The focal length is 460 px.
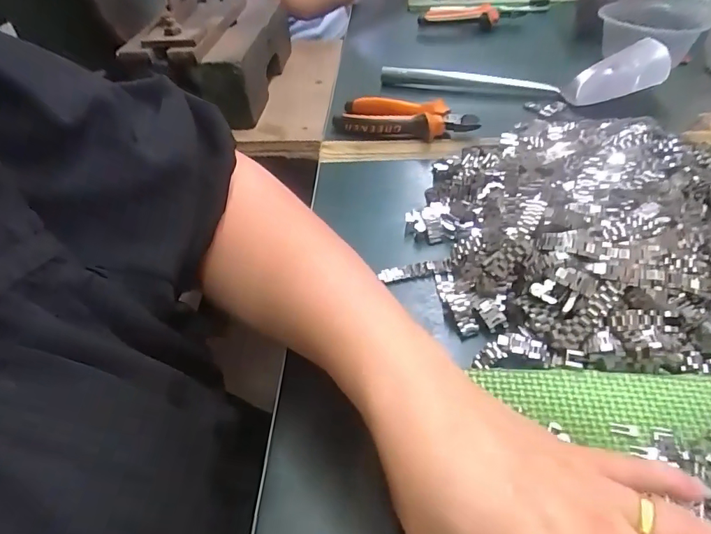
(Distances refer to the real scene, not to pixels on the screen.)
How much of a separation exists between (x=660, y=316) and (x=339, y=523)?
228 millimetres

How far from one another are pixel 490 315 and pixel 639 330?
89 mm

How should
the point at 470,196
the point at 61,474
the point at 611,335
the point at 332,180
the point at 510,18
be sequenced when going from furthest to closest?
1. the point at 510,18
2. the point at 332,180
3. the point at 470,196
4. the point at 611,335
5. the point at 61,474

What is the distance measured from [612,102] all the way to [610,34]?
17.0 cm

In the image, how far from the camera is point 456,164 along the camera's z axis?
42.9 centimetres

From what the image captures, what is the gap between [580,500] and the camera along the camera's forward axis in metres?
0.164

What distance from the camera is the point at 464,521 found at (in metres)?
0.163

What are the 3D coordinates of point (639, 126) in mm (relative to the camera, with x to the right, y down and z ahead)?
(243, -120, 398)

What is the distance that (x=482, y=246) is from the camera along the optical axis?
334 mm

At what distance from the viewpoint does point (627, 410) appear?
0.260 metres

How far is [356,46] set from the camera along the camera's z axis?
2.470ft

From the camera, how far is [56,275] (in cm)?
17.7

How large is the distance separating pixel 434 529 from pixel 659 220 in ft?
0.882

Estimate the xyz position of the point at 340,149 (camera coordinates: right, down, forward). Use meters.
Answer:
(-0.016, -0.123, 0.488)

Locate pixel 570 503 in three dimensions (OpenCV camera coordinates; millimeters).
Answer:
(75, 83, 163)

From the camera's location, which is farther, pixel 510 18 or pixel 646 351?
pixel 510 18

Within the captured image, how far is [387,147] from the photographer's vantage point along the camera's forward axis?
0.485 m

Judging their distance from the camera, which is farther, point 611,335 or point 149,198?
point 611,335

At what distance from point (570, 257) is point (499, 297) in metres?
0.051

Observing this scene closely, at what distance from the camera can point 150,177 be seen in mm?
227

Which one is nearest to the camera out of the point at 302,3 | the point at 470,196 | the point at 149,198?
the point at 149,198

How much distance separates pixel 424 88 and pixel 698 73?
1.103 ft
